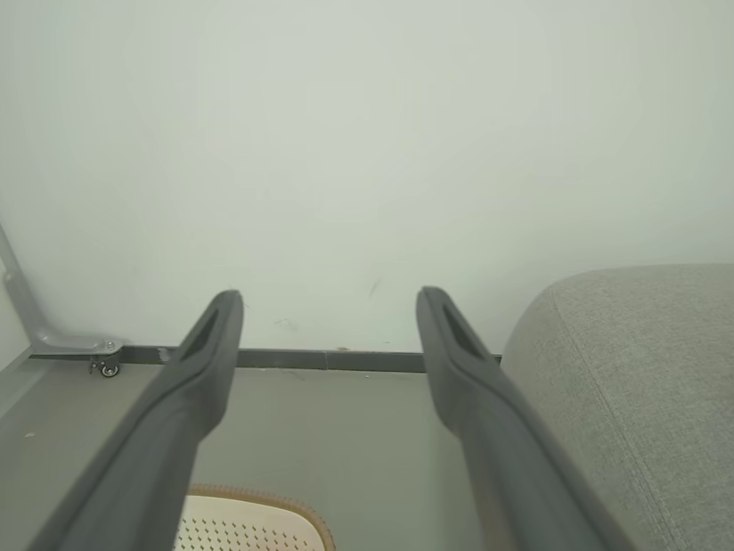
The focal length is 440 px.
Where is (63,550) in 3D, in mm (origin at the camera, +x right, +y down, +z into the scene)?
(-40, 37, 50)

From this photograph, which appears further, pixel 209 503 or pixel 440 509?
pixel 440 509

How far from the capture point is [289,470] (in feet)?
2.409

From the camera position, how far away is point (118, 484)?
6.0cm

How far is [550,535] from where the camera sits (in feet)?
0.198

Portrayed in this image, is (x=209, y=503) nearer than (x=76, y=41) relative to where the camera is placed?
Yes

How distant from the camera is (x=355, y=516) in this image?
659mm

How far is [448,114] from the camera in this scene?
0.720m

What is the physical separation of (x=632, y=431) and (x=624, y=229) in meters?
0.517

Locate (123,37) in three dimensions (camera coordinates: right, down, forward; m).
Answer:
(-0.394, -0.386, 0.706)

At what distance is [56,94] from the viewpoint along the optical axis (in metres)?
0.754

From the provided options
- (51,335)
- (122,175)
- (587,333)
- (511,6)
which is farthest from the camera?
(51,335)

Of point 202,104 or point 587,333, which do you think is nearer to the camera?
point 587,333

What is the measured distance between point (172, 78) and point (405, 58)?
37.7 centimetres

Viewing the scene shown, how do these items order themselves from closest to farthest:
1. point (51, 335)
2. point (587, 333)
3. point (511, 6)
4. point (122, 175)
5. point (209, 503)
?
point (587, 333)
point (209, 503)
point (511, 6)
point (122, 175)
point (51, 335)

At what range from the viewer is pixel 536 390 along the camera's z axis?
475 mm

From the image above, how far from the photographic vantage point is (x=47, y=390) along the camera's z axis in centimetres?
91.2

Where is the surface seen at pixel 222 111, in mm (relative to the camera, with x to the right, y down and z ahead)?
(-242, -274, 743)

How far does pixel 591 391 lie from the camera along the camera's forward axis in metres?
0.400

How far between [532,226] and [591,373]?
0.417 meters

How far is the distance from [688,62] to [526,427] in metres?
0.773

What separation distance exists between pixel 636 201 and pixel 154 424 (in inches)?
32.84

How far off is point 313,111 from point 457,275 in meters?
0.380
